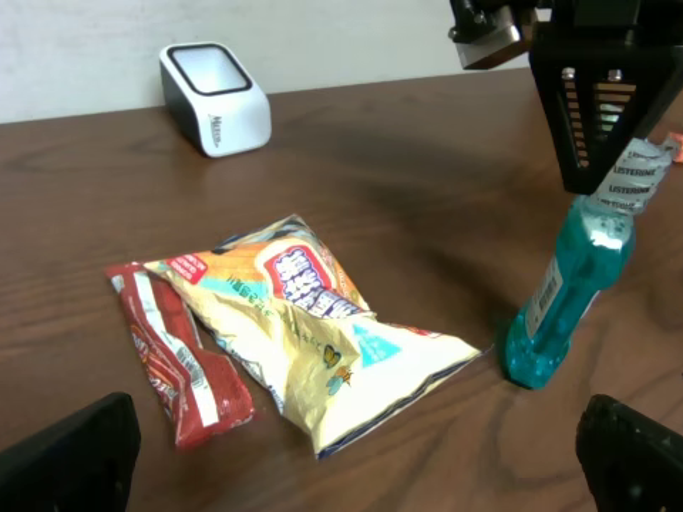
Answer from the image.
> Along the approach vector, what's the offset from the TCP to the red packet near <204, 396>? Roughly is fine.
5 in
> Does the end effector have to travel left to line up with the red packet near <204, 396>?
yes
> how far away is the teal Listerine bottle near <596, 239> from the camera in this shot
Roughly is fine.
10 in
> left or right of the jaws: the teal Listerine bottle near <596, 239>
right
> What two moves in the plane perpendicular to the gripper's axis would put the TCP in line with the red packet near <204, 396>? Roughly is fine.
3 in left and 4 in down
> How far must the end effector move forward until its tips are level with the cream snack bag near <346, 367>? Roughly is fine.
5 in
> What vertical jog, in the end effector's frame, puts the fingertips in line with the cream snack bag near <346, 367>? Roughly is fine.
3 in down
